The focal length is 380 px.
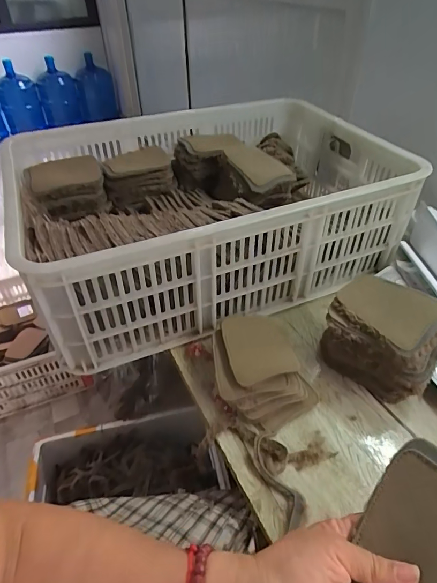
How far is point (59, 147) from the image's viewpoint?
73.4 cm

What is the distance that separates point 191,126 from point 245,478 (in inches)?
27.59

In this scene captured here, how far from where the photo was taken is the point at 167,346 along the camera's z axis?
0.573 meters

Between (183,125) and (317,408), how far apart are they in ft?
2.100

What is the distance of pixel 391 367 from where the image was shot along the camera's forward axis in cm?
46.5

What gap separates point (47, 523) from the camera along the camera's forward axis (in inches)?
11.88

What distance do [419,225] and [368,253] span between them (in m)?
0.144

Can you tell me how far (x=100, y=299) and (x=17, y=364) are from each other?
70.8 cm

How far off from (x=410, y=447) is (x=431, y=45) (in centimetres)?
121.0

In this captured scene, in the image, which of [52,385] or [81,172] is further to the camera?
[52,385]

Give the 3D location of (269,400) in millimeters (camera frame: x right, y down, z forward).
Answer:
(63, 134, 473)

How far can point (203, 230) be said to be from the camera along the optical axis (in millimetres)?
454

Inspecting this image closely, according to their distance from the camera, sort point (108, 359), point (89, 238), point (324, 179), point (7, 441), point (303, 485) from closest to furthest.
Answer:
point (303, 485) → point (89, 238) → point (108, 359) → point (324, 179) → point (7, 441)

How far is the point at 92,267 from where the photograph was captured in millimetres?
424

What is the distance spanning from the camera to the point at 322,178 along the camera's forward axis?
2.836 feet

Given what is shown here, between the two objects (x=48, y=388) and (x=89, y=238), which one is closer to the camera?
(x=89, y=238)

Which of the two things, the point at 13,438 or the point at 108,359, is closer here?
the point at 108,359

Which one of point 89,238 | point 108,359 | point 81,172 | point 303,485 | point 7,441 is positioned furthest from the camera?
point 7,441

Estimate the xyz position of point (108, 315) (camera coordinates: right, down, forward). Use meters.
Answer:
(-0.140, 0.031, 0.489)

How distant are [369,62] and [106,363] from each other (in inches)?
41.20

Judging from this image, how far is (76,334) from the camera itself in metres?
0.488

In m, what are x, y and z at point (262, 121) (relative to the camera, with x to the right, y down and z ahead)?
(0.107, -0.408, 0.924)

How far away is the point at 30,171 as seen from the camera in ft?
2.245
